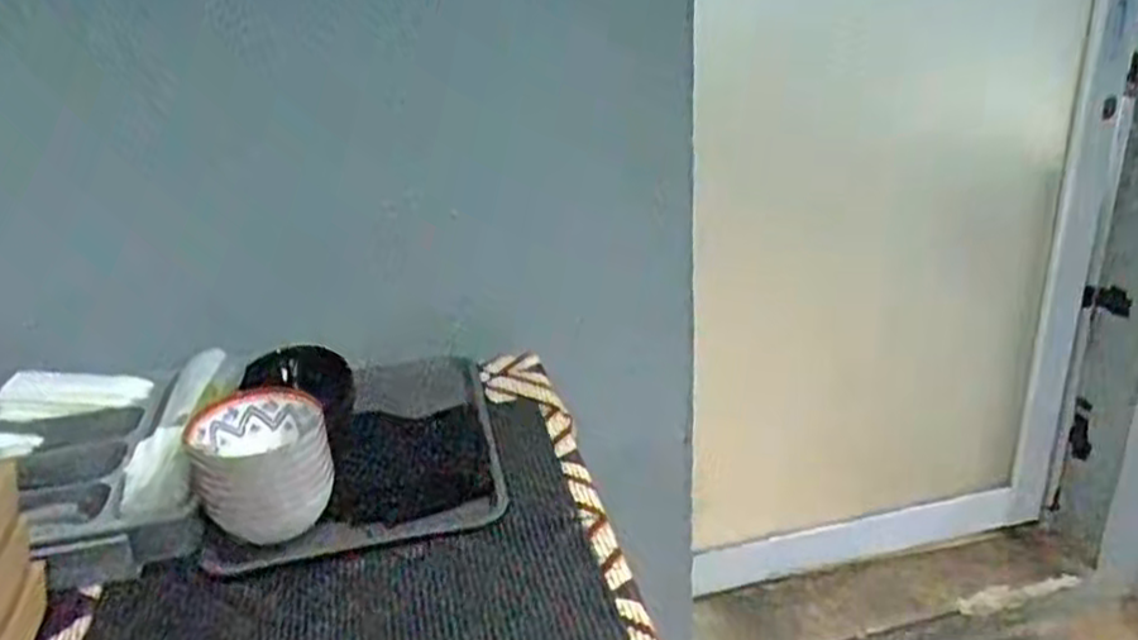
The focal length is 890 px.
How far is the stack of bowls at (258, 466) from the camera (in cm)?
86.2
